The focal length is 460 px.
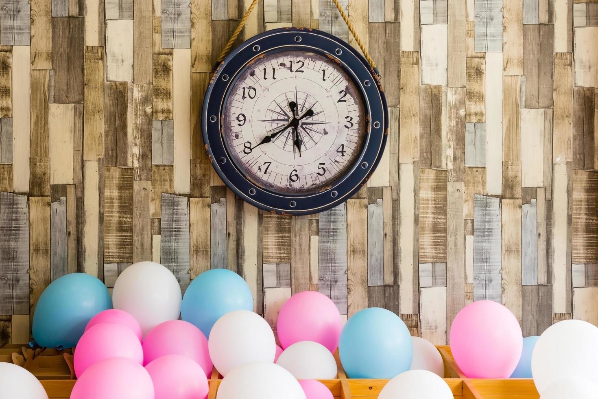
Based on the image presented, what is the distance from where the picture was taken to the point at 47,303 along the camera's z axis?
181 centimetres

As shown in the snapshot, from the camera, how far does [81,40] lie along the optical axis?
6.50 ft

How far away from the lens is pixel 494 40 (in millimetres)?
2047

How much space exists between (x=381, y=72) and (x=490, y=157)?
617 millimetres

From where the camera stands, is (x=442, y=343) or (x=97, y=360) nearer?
(x=97, y=360)

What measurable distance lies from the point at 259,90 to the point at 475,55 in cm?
97

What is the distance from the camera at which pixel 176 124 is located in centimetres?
200

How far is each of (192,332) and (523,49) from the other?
1830 mm

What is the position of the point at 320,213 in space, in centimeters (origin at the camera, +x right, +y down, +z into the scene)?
(9, 6, 206)

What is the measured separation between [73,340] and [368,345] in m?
1.14

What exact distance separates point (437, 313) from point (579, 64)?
4.19 feet

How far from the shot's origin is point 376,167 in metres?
1.98

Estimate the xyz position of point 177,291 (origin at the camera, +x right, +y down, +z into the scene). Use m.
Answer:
(-0.49, 0.37, 1.88)

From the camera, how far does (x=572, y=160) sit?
208cm

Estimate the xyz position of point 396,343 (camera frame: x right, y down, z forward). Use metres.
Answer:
(0.35, 0.51, 1.65)

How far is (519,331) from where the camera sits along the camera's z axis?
1.69 m

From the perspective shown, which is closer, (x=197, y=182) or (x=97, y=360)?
(x=97, y=360)

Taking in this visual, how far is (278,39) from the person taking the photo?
6.26ft

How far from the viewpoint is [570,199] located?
209cm

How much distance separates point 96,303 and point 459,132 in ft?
5.54

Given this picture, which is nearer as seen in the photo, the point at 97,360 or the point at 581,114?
the point at 97,360
